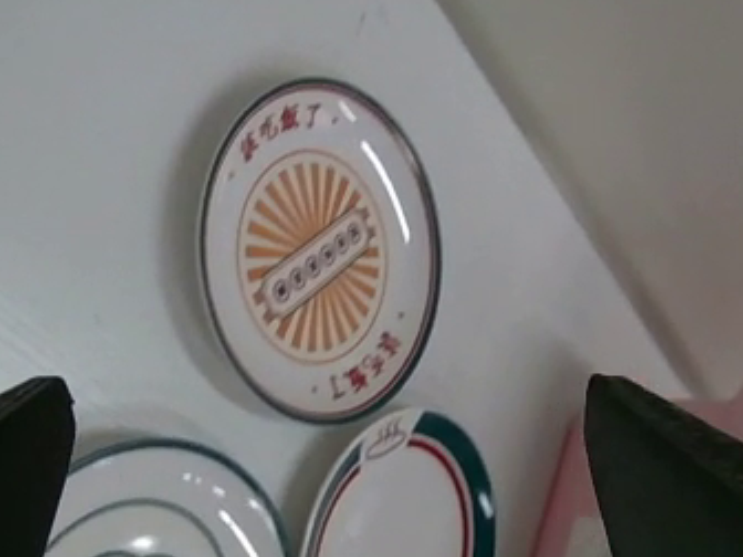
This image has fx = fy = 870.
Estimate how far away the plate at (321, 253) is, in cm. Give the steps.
Physical span: about 17.4 cm
Edge pixels: (319, 80), (319, 421)
Span in pixels = 421 - 80 = 341 px
Distance = focal length * physical span / span in pixels = 870 * 17.4 / 341 = 44.4 cm
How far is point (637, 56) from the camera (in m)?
0.538
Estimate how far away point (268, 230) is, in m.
0.431
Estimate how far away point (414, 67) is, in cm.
52.8
